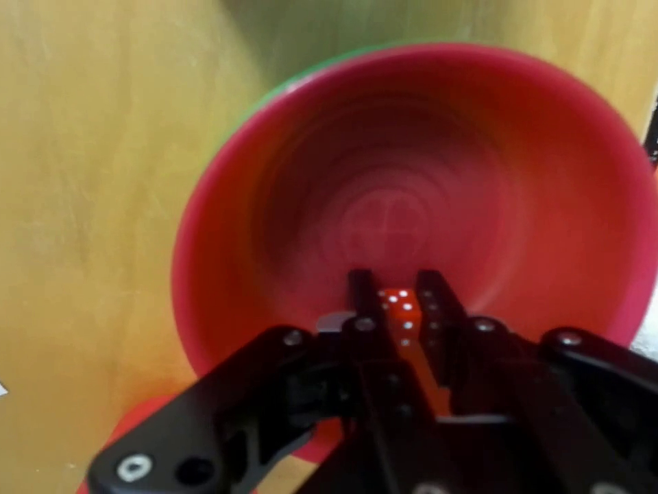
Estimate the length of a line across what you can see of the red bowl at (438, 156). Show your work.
True size ≈ 10.6 cm
Opposite edges: (182, 218), (655, 185)
Apparent size = √((655 - 182)² + (218 - 185)²) = 474 px
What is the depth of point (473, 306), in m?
0.175
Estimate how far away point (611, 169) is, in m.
0.118
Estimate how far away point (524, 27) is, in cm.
14.8
